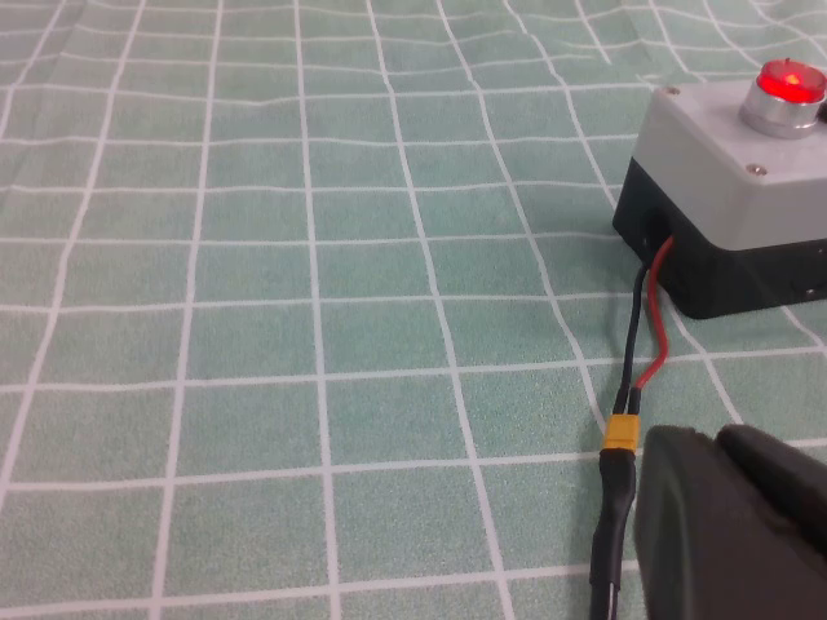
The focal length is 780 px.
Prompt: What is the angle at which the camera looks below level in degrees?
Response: 43

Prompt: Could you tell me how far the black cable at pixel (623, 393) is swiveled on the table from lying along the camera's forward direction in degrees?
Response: 14

